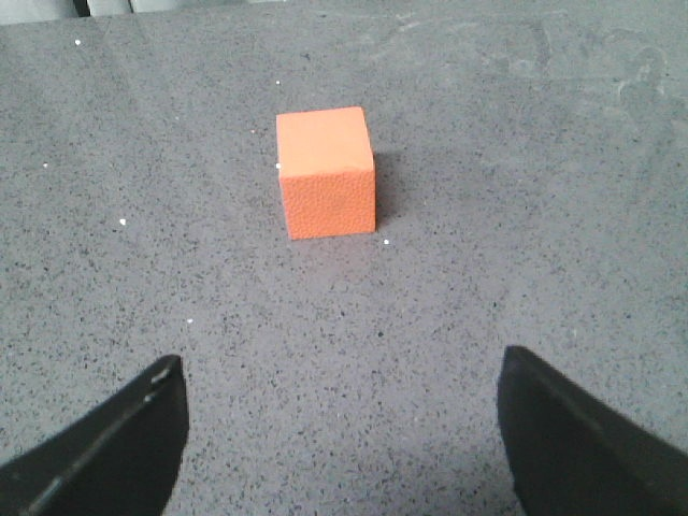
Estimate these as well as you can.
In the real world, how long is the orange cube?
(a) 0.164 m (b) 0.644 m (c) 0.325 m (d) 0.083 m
d
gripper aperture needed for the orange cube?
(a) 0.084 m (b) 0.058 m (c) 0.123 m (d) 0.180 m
b
